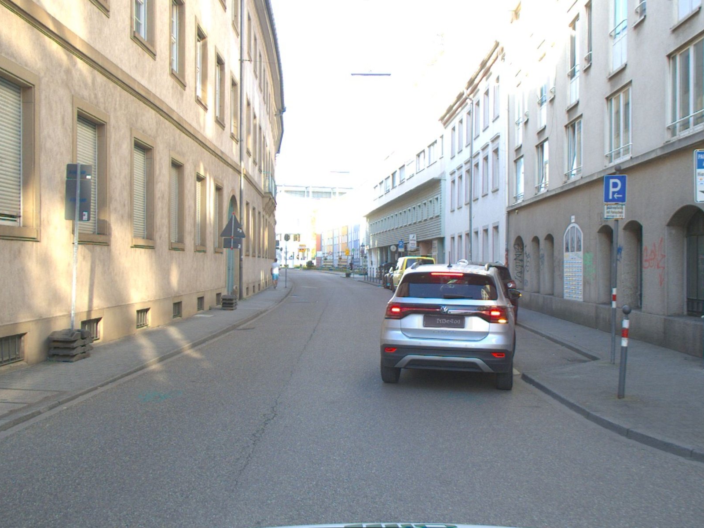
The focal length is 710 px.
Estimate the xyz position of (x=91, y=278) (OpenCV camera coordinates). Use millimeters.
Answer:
(-4740, 258, 13007)

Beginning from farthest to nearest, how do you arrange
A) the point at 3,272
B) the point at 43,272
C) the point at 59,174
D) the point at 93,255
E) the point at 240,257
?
the point at 240,257
the point at 93,255
the point at 59,174
the point at 43,272
the point at 3,272

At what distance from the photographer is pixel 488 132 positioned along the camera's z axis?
31.7 metres

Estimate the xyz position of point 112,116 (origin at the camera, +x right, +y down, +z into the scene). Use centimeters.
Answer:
(-468, -274, 1393)

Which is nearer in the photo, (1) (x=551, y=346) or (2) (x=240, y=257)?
(1) (x=551, y=346)

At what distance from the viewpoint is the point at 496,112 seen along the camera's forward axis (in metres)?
30.3

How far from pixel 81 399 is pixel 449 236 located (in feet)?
115

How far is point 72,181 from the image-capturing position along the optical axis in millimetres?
11549

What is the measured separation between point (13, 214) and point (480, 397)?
6.99 metres

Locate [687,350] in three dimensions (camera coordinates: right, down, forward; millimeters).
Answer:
(5810, 1427, 12219)

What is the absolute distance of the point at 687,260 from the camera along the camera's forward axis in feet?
43.4

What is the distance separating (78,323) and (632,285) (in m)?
11.3

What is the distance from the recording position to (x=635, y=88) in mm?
14761

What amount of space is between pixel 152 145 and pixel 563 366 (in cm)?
1060

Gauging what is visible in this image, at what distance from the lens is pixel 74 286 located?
480 inches

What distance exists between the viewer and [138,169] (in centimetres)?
1605

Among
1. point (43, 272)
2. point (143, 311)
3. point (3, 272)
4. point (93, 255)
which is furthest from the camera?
point (143, 311)

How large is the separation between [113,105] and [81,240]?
297 centimetres

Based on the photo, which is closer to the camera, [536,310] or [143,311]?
[143,311]

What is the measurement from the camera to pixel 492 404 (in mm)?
8139

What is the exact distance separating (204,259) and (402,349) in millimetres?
14443

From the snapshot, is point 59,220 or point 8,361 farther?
point 59,220

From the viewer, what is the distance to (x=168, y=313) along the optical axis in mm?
17747
